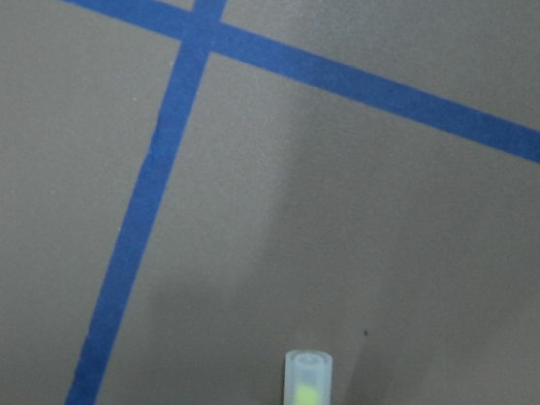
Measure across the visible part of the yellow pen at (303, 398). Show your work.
Real span: about 1.5 cm
Edges: (283, 397), (330, 400)
Span in pixels = sqrt((330 - 283)^2 + (400 - 397)^2) = 47 px
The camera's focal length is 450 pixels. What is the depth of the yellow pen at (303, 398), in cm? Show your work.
Depth = focal length * real span / span in pixels = 450 * 1.5 / 47 = 14.4 cm
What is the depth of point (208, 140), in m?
0.153
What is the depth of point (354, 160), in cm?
15.3
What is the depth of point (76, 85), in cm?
15.2
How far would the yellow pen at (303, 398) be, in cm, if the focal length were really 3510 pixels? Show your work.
Depth = focal length * real span / span in pixels = 3510 * 1.5 / 47 = 112.0 cm
